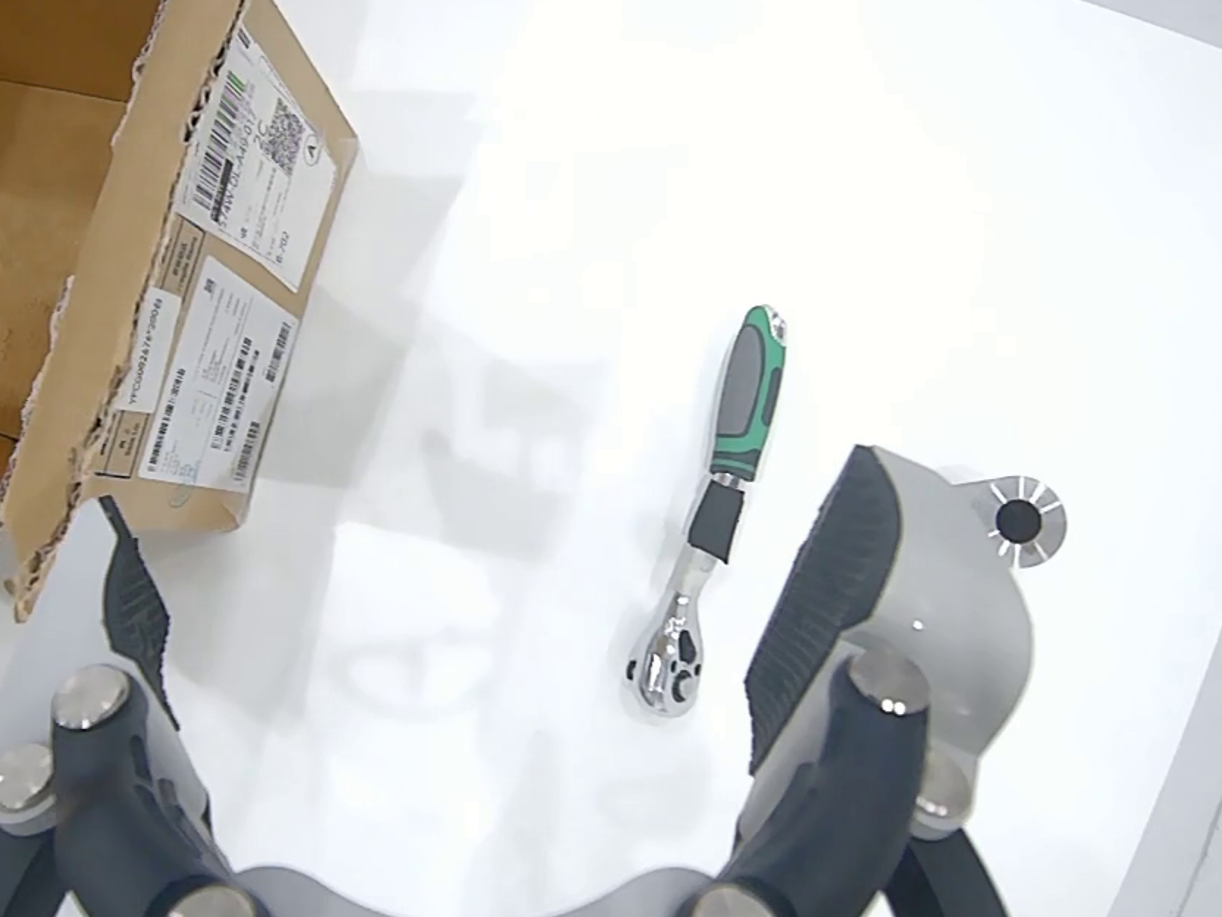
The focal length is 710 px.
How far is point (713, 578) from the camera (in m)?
0.353
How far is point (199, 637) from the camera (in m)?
0.387
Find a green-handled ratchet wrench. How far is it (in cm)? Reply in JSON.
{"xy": [666, 670], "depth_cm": 33.8}
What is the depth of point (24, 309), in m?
0.415
